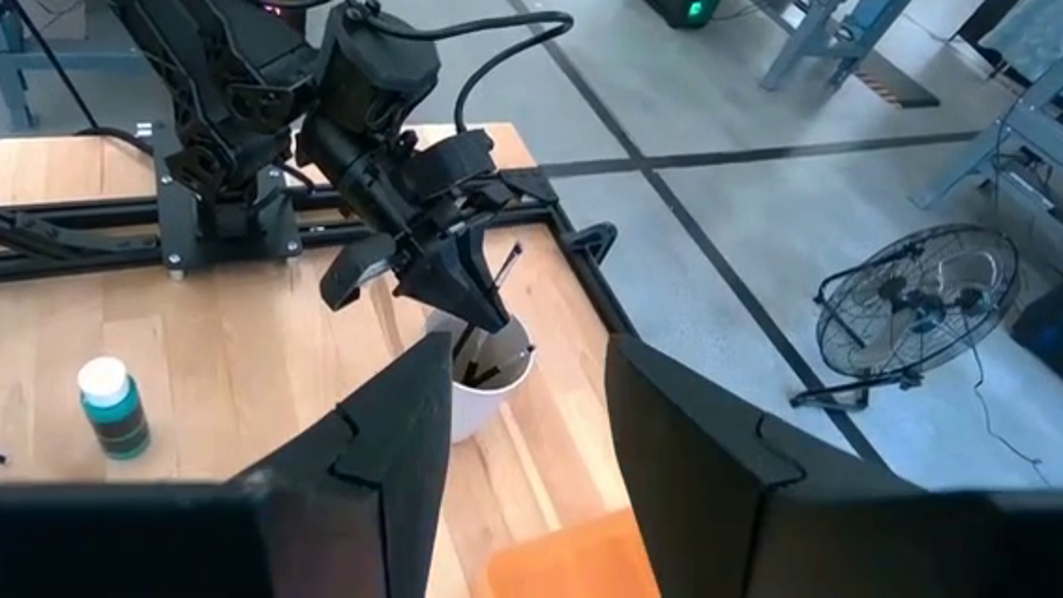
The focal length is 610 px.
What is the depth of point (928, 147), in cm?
317.2
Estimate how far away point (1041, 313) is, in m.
2.221
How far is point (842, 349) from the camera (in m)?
1.810
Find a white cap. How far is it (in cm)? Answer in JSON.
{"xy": [104, 385], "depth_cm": 39.7}
